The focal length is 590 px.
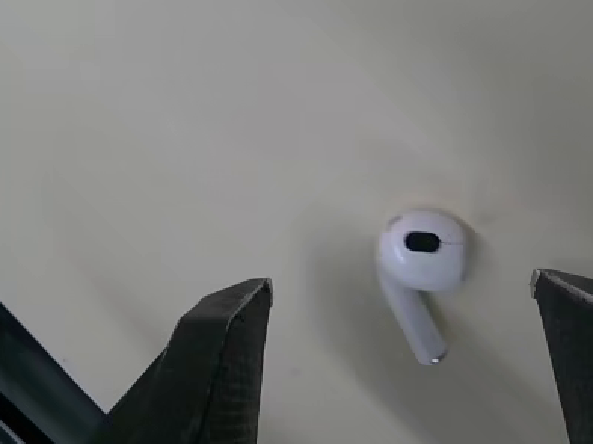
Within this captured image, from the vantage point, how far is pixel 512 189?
0.11 m

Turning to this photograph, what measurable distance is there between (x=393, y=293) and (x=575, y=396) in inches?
1.70

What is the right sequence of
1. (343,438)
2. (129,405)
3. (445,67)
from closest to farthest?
(129,405) < (445,67) < (343,438)

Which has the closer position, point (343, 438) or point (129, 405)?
point (129, 405)

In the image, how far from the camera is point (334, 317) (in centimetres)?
12.6

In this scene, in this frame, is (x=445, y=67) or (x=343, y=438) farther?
(x=343, y=438)

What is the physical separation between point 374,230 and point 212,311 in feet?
0.15

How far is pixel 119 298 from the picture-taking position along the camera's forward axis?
153 millimetres

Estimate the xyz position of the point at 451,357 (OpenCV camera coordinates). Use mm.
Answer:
(32, 28, 118)

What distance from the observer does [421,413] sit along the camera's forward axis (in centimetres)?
12.5

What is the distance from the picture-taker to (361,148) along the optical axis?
115 mm

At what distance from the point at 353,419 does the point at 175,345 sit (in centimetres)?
7.0

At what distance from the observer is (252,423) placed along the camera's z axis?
0.09 m

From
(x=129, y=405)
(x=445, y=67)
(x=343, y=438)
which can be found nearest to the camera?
(x=129, y=405)

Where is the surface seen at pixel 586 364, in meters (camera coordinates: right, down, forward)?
(0.041, 0.020, 0.078)

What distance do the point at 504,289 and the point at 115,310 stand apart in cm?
9.8

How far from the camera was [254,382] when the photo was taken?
0.09m

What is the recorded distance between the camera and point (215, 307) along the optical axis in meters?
0.08

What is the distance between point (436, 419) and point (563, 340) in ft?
0.15

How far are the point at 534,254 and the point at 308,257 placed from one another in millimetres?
46

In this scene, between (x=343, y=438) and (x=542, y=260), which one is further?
(x=343, y=438)

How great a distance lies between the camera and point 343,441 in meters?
0.13

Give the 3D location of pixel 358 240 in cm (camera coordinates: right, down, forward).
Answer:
(1.3, 0.4, 11.9)
